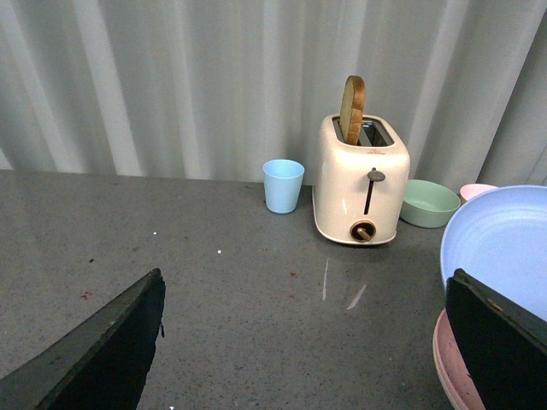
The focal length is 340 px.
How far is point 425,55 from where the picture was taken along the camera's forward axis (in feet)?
1.974

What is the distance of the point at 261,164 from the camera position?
741mm

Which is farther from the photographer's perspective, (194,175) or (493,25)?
(194,175)

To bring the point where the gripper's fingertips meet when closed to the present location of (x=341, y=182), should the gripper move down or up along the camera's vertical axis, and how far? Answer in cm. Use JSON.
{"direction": "up", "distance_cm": 6.3}

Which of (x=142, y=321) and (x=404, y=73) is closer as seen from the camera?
(x=142, y=321)

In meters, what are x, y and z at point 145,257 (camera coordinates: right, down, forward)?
(-0.201, 0.075, 0.536)

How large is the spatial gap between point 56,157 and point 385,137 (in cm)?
69.6

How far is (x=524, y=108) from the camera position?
0.634 m

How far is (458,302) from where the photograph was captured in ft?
0.303

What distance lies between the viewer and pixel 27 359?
0.379 metres

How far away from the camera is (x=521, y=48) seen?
1.826 ft

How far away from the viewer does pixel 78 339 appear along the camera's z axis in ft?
0.228

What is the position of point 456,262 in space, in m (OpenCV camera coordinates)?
(0.171, 0.049, 0.315)

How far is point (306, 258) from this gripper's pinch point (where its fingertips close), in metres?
0.451

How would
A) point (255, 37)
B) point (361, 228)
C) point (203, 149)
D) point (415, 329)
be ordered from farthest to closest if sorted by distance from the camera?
point (203, 149)
point (255, 37)
point (361, 228)
point (415, 329)

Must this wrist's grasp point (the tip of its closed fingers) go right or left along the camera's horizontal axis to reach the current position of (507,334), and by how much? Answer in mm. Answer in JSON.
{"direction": "right", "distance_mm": 44}

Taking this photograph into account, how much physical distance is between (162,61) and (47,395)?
686 millimetres

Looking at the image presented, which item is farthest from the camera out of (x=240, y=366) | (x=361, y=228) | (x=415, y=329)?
(x=361, y=228)

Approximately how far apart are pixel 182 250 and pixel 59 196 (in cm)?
33.5

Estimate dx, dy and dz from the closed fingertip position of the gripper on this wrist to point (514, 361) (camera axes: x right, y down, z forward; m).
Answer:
(0.044, 0.012, -0.027)

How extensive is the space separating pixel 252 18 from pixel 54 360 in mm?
636

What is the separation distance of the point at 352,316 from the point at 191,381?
21.5 cm

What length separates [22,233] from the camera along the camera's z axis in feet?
1.901

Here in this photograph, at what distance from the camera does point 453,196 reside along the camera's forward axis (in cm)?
67.2

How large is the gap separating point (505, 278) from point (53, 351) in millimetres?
366

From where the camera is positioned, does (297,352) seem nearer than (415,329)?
Yes

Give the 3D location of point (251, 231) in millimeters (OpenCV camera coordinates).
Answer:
(-38, 37, 608)
